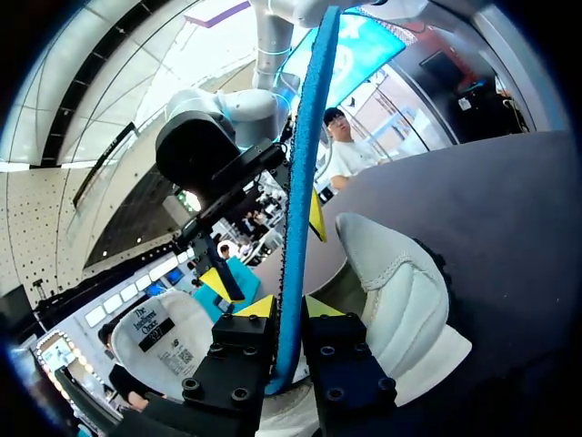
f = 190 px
The camera is separated from the point at 394,157 by 1.60 m.
The scene depth at the insole near 299,209 is 0.06 m.
The z-distance from the camera to the point at 437,147 is 1.30 m.
Comparing the point at 390,110 with the point at 227,199, the object at greater depth is the point at 390,110.
Ranking the point at 169,281 and the point at 149,95 by depth, the farther comes out as the point at 169,281.
The distance between the lens and the point at 131,231 is 5.18 m.
